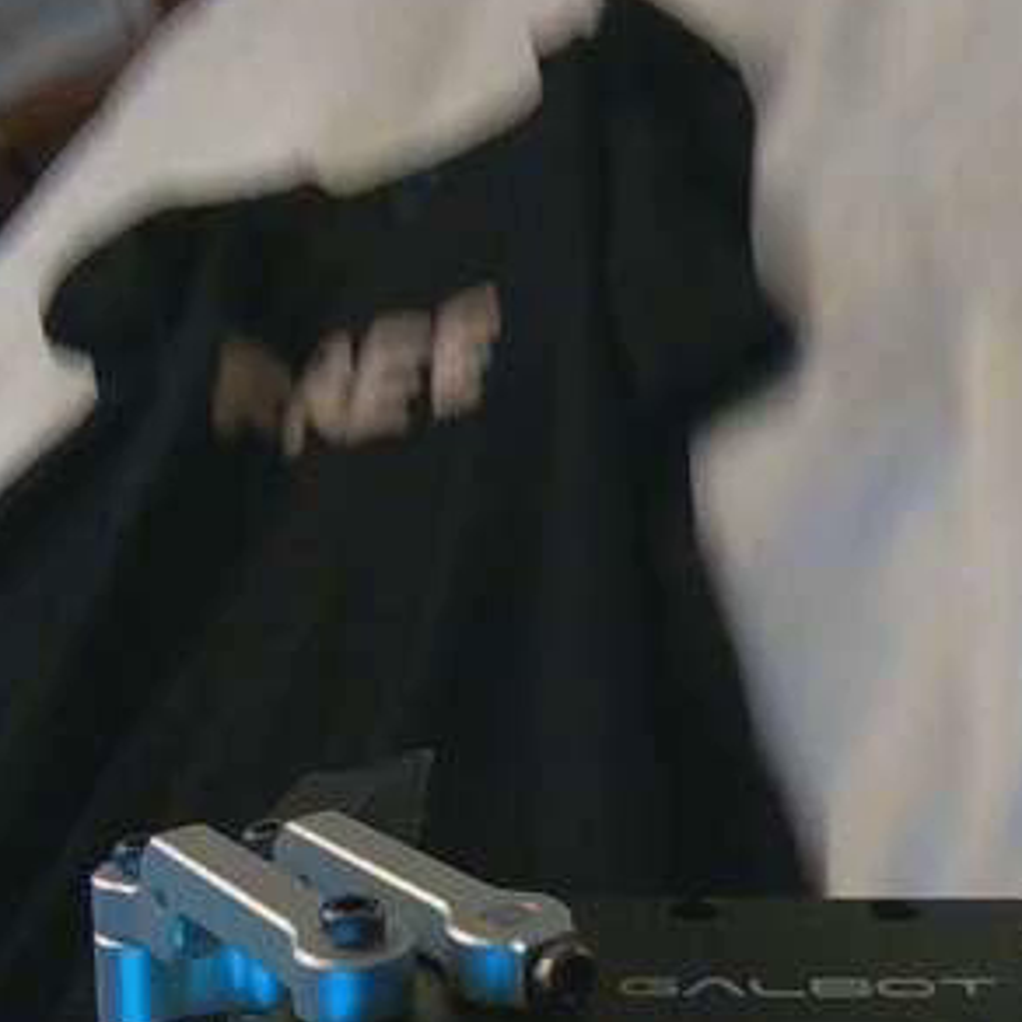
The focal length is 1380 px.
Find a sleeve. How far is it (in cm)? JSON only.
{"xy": [705, 330], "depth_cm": 46.5}
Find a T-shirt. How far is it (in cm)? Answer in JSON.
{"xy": [365, 509], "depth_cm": 48.4}
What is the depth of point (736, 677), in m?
0.365
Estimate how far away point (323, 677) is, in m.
0.428
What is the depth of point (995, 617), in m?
0.336
